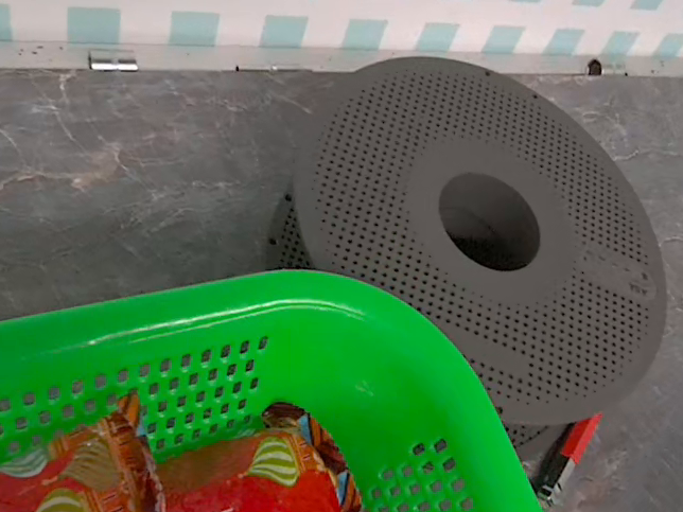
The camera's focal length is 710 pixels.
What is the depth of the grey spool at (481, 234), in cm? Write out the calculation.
Actual size ≈ 19.0 cm
Edges: (321, 115), (650, 361)
Size in pixels = √((650 - 321)² + (361 - 115)²) = 411 px
Depth = focal length · actual size / size in pixels = 710 · 19.0 / 411 = 32.8 cm
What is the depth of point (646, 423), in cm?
40.2
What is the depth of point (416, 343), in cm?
26.3
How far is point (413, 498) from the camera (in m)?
0.279
